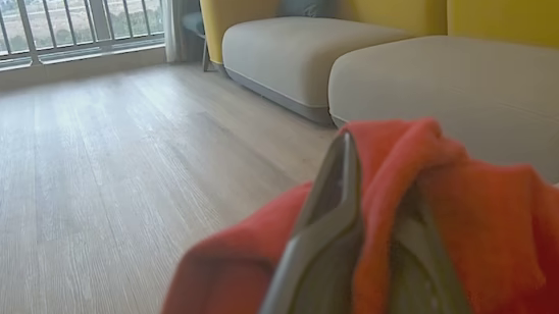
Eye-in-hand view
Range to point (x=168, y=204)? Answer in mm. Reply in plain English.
Along the camera's viewing axis, point (x=168, y=204) is 1649 mm out.
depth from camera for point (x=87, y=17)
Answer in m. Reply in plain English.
The range from the camera to point (x=87, y=17) is 3.708 m.
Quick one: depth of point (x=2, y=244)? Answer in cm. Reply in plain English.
Point (x=2, y=244) sits 157.7 cm from the camera.
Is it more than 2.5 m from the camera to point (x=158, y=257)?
No
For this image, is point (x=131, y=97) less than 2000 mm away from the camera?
No
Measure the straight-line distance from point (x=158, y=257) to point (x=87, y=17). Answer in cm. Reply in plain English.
The Euclidean distance from point (x=158, y=257) to point (x=87, y=17) measures 283.2 cm.
